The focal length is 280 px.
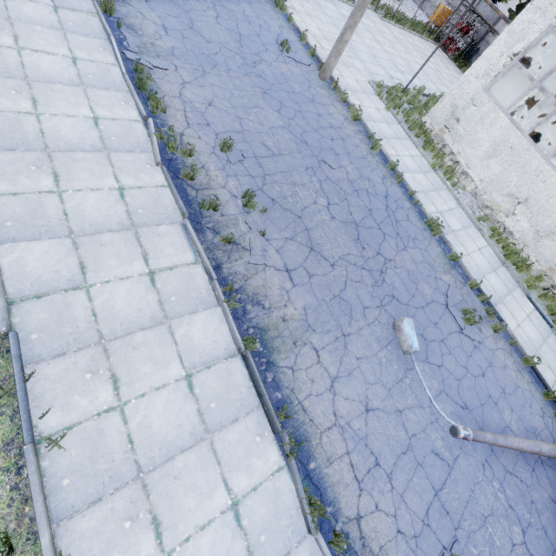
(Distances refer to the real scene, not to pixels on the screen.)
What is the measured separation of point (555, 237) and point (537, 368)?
6023 mm

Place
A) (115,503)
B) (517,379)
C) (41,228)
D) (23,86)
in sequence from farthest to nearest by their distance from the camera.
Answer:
(517,379) > (23,86) > (41,228) > (115,503)

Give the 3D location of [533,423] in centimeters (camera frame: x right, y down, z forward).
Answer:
(724, 412, 786)

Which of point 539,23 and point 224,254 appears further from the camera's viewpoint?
point 539,23

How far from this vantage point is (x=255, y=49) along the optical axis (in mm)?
10766

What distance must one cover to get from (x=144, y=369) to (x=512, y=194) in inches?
609

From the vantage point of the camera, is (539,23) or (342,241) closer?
(342,241)

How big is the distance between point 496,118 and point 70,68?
1543 centimetres

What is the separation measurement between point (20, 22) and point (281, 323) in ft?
30.2

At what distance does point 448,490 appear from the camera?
5.77 metres

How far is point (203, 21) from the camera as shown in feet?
33.0

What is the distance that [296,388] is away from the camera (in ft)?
17.6

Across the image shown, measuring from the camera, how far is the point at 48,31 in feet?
22.0

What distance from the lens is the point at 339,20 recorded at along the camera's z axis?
55.6ft

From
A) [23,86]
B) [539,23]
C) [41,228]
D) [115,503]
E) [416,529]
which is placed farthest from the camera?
[539,23]

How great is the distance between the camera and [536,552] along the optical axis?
6.01 meters

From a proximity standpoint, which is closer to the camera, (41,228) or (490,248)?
(41,228)

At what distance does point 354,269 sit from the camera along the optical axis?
297 inches

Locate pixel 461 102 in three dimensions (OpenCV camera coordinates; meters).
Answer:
(8.49, -8.13, 12.84)

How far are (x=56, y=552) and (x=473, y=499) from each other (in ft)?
24.3

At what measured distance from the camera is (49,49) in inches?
255

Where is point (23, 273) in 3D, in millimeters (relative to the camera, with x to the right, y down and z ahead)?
(-3917, -74, 4285)

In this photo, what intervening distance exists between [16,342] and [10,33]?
7.25 m
